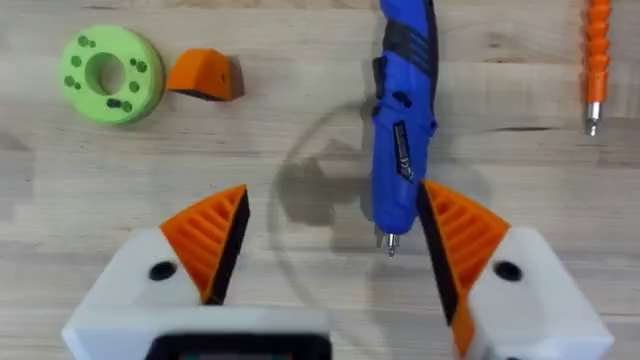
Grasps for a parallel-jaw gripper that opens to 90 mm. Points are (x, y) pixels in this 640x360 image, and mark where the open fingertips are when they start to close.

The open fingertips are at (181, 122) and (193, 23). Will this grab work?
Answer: Yes

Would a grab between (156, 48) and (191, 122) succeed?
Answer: No

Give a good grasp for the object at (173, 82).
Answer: [[193, 116], [197, 32]]

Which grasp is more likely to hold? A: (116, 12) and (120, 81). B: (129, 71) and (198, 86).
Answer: A

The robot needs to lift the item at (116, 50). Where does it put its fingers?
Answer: [[118, 74], [129, 18]]

